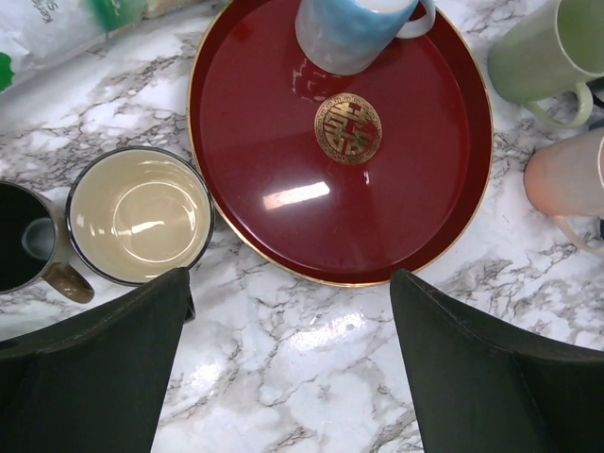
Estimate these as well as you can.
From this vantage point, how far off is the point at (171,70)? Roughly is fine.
about 32 centimeters

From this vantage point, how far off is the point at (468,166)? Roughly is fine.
about 39 centimeters

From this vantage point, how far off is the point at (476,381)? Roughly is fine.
about 8 centimeters

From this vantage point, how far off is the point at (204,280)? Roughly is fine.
about 32 centimeters

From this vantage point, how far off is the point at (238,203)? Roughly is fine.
about 33 centimeters

